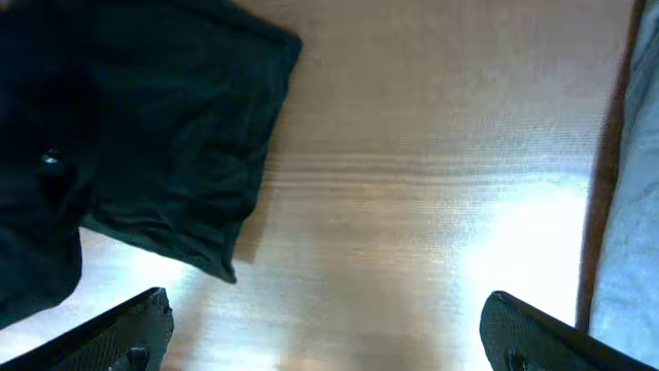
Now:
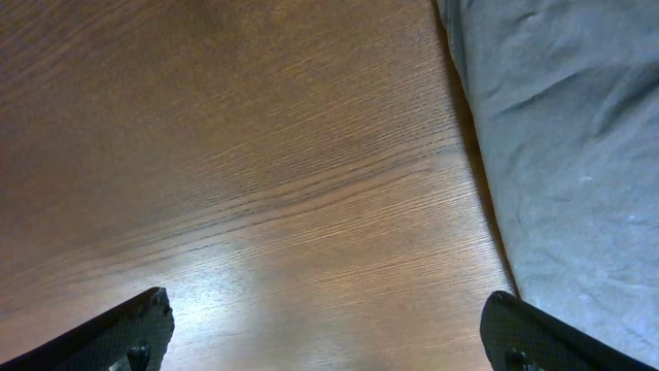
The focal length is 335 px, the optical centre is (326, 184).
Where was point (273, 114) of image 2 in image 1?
[453, 94]
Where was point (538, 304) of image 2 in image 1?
[604, 324]
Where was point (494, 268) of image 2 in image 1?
[573, 284]
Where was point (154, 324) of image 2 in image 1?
on the gripper
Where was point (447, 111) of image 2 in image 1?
[596, 138]
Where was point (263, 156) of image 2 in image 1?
[426, 125]
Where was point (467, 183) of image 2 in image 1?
[584, 203]
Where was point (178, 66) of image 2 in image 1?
[395, 29]
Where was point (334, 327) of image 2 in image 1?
[405, 296]
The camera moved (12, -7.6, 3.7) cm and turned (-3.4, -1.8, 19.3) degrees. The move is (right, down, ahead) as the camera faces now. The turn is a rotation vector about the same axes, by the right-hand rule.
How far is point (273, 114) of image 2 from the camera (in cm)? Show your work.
Match in image 1: (453, 94)
Lens distortion: small
With the camera's turn undone = (453, 94) rotated by (3.4, 1.8, -19.3) degrees = (426, 31)
Disparity in x = 426 - 273 = 153 px
Pixels from centre = 426 - 326 = 100 px
Depth = (focal length · move right - pixels from centre · move ahead) / disparity = (335 · 12 - 100 · 3.7) / 153 = (4020 - 370) / 153 = 3650 / 153 = 23.9 cm
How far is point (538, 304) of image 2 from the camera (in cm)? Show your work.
Match in image 1: (604, 324)
Lens distortion: small
With the camera's turn undone = (604, 324) rotated by (3.4, 1.8, -19.3) degrees = (646, 203)
Disparity in x = 646 - 538 = 108 px
Pixels from centre = 646 - 326 = 320 px
Depth = (focal length · move right - pixels from centre · move ahead) / disparity = (335 · 12 - 320 · 3.7) / 108 = (4020 - 1184) / 108 = 2836 / 108 = 26.3 cm
